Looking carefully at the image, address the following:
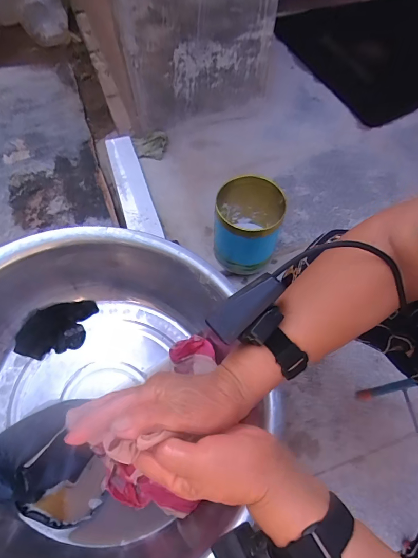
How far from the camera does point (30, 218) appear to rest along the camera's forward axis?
1001 millimetres

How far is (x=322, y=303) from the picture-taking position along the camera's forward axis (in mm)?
290

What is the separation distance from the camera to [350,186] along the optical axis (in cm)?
98.1

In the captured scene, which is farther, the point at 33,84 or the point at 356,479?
the point at 33,84

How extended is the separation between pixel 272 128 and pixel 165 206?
410mm

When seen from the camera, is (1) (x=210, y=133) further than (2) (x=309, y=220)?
Yes

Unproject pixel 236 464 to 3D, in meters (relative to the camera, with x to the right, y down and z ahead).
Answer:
(0.021, 0.136, 0.217)

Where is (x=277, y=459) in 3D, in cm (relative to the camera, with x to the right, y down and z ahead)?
(5.3, 13.8, 22.9)

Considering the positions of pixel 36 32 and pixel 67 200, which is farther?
pixel 36 32

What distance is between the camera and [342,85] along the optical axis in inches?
50.59

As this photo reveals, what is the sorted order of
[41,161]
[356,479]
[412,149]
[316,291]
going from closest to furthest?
[316,291], [356,479], [412,149], [41,161]

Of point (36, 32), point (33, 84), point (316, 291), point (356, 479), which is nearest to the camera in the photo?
point (316, 291)

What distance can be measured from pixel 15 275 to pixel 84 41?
110.3 cm

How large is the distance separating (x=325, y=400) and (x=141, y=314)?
0.46 meters

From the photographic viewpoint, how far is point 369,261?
279 millimetres

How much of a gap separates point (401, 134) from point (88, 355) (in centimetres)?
107.7

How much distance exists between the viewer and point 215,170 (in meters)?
1.01

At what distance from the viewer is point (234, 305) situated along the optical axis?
0.922ft

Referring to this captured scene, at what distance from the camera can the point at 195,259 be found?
68.2 centimetres

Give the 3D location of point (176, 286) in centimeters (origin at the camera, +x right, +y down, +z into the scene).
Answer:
(-6.5, 2.8, 70.1)

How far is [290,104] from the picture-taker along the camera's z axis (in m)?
1.09

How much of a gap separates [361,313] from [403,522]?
59.4 cm

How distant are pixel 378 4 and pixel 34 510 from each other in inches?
69.08
